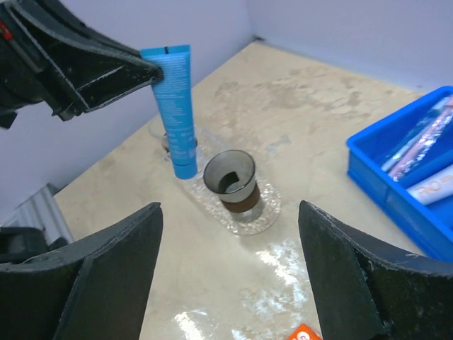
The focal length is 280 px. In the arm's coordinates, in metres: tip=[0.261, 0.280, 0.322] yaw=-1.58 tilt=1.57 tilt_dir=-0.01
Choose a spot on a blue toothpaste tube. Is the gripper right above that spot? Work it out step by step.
Blue toothpaste tube: pixel (177, 106)
Spot straight below the gripper: (296, 326)
Offset right in the image ≈ -0.061 m
Offset up in the image ≈ 0.144 m
Image right, in the arm's axes = (cos(yaw), sin(yaw)) = (cos(-1.58), sin(-1.58)) = (-0.009, -1.000)
Image up, in the arm's axes = (-sin(yaw), cos(yaw)) = (1.000, -0.009)
Move = offset right × image right + offset up × image up = -0.061 × (-0.009, -1.000) + 0.144 × (1.000, -0.009) = (0.145, 0.060) m
New position = tip + move = (0.261, 0.280) + (0.145, 0.060) = (0.406, 0.340) m
Distance to move = √(0.145² + 0.060²) = 0.157 m
Lined up (within 0.02 m)? 0.157 ≥ 0.02, so no
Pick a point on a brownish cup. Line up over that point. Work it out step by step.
Brownish cup: pixel (232, 180)
Spot straight below the gripper: (296, 326)
Offset right in the image ≈ -0.071 m
Offset up in the image ≈ 0.220 m
Image right, in the arm's axes = (cos(yaw), sin(yaw)) = (cos(-1.58), sin(-1.58)) = (-0.009, -1.000)
Image up, in the arm's axes = (-sin(yaw), cos(yaw)) = (1.000, -0.009)
Move = offset right × image right + offset up × image up = -0.071 × (-0.009, -1.000) + 0.220 × (1.000, -0.009) = (0.221, 0.069) m
New position = tip + move = (0.261, 0.280) + (0.221, 0.069) = (0.482, 0.349) m
Distance to move = √(0.221² + 0.069²) = 0.232 m
Already lined up (within 0.02 m)? 0.232 ≥ 0.02, so no
